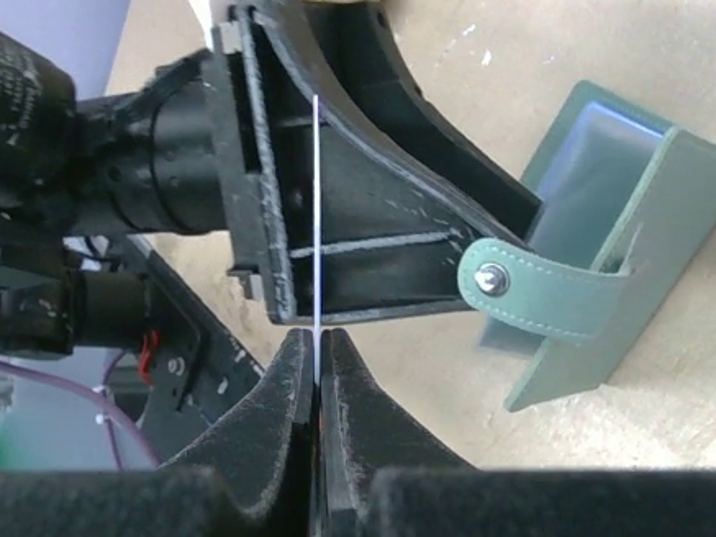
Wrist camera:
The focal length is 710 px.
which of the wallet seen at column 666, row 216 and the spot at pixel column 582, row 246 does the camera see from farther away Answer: spot at pixel column 582, row 246
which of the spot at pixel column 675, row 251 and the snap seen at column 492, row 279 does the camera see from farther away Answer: spot at pixel column 675, row 251
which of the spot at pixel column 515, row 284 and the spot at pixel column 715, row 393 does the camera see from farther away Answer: spot at pixel column 715, row 393
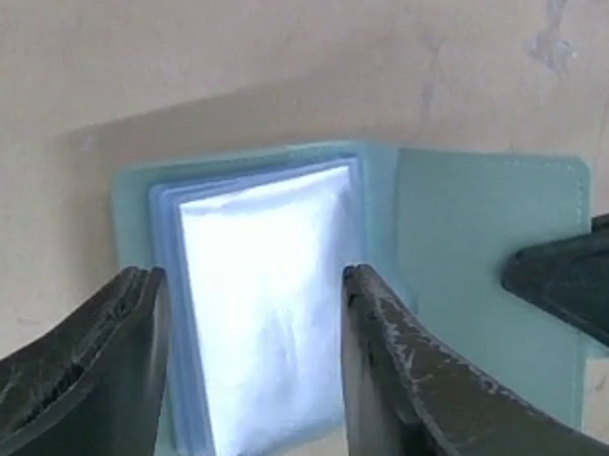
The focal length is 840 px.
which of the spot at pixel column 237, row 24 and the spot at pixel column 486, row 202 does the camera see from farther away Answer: spot at pixel column 237, row 24
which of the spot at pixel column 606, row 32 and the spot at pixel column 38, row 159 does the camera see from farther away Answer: spot at pixel column 606, row 32
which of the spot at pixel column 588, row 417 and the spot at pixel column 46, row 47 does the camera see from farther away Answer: spot at pixel column 588, row 417
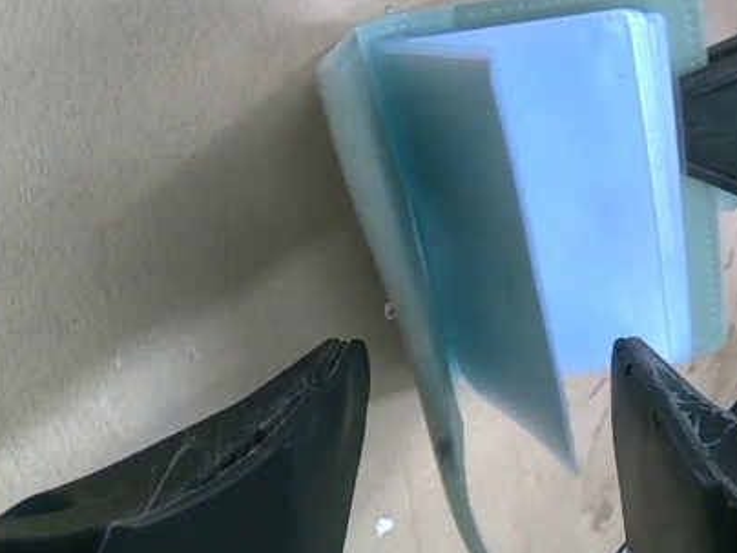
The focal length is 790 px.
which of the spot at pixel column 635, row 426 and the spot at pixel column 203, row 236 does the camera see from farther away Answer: spot at pixel column 203, row 236
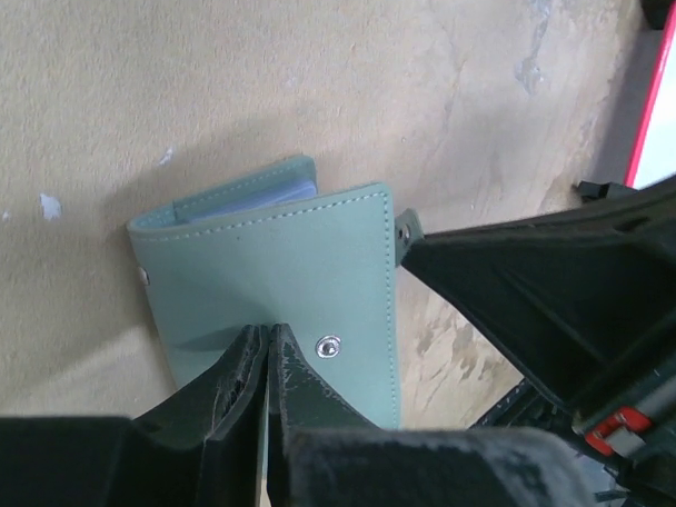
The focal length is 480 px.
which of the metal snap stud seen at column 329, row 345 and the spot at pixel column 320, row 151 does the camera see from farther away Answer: spot at pixel column 320, row 151
